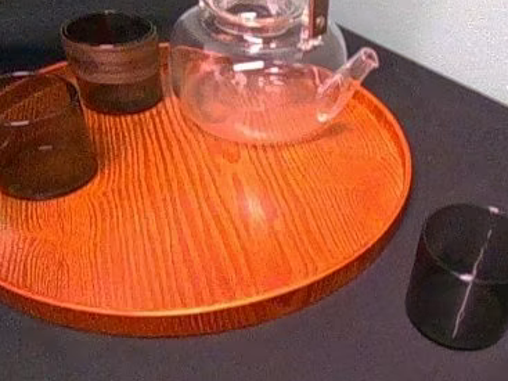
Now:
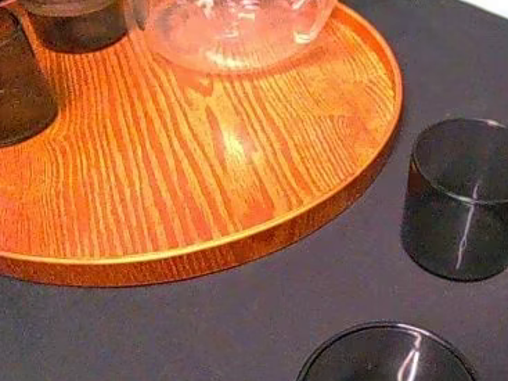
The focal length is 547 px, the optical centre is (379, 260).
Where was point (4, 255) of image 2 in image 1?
[46, 301]
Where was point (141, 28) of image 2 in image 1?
[177, 96]
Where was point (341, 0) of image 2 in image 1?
[362, 85]
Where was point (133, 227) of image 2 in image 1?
[163, 283]
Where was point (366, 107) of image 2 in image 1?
[378, 182]
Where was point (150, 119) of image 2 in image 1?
[181, 181]
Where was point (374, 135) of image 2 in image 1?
[385, 209]
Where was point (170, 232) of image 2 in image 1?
[198, 289]
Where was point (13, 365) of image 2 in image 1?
out of view
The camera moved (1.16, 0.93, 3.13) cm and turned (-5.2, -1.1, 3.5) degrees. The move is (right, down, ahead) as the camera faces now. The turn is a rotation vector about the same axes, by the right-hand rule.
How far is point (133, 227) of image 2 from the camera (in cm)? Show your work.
Same point in image 1: (163, 283)
Lens distortion: small
With the camera's turn undone = (163, 283) rotated by (5.2, 1.1, -3.5) degrees = (175, 246)
Disparity in x = 175 − 133 = 42 px
Pixels from centre = 175 − 379 = -204 px
Depth = (focal length × move right − pixels from centre × move ahead) / disparity = (547 × 1.16 − (-204) × 3.13) / 42 = (634.52 − (-638.52)) / 42 = 1273.04 / 42 = 30.3 cm
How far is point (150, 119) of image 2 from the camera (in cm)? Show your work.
Same point in image 1: (181, 181)
Lens distortion: small
With the camera's turn undone = (181, 181) rotated by (5.2, 1.1, -3.5) degrees = (184, 142)
Disparity in x = 184 − 150 = 34 px
Pixels from centre = 184 − 379 = -195 px
Depth = (focal length × move right − pixels from centre × move ahead) / disparity = (547 × 1.16 − (-195) × 3.13) / 34 = (634.52 − (-610.35)) / 34 = 1244.87 / 34 = 36.6 cm
